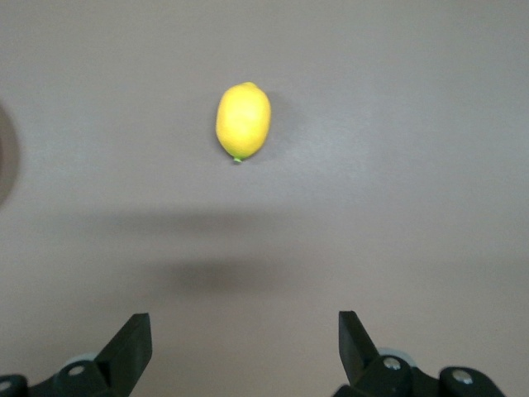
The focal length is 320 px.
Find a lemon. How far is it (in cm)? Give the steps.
Pixel: (243, 120)
Opposite edges: (243, 83), (243, 159)
Span in the image = 159 - 83 = 76 px
True span: about 8.5 cm
Depth = focal length * true span / span in the image = 320 * 8.5 / 76 = 35.8 cm
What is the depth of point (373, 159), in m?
0.409
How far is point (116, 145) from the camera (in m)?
0.409
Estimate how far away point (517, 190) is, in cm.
41.1
